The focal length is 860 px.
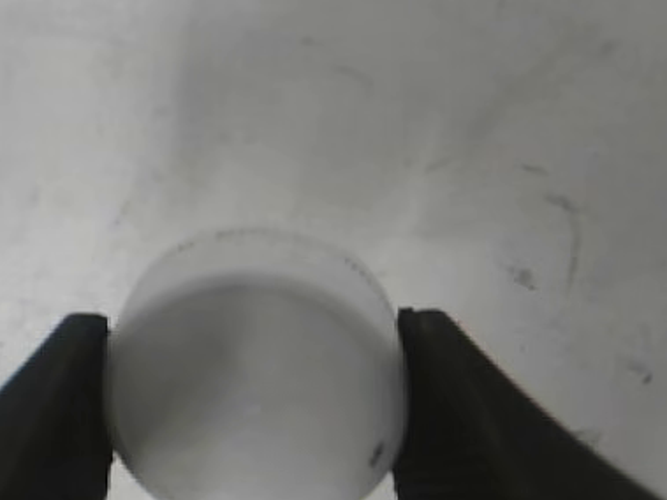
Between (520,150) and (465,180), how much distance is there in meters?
0.010

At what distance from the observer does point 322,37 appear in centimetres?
14.1

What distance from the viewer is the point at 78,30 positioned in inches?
5.50

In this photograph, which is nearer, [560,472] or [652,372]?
[560,472]

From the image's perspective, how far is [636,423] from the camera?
16.7 centimetres

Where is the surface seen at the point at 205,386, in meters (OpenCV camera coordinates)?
(-0.016, 0.017, 0.108)

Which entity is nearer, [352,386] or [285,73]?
[352,386]

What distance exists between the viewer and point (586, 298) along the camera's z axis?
0.158 m

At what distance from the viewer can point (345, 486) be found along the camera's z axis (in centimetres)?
11.3

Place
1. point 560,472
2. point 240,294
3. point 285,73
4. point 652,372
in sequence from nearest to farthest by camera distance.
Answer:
point 560,472
point 240,294
point 285,73
point 652,372

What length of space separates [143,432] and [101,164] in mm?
56

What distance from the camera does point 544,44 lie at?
14.2cm

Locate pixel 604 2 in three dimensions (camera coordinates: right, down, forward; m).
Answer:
(0.043, -0.039, 0.139)

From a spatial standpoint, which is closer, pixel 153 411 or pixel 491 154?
pixel 153 411

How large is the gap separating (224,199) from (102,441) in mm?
54

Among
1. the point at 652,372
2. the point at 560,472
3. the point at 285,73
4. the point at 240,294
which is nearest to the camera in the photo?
the point at 560,472

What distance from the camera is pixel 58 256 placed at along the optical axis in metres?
0.154

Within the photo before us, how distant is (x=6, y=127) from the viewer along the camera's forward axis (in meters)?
0.145

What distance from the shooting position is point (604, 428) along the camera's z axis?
0.167 meters

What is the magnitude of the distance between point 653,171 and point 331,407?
2.94 inches

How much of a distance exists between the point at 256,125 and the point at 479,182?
0.039 m

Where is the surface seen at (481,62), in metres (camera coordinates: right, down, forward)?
(0.024, -0.031, 0.143)

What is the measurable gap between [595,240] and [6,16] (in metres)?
0.107
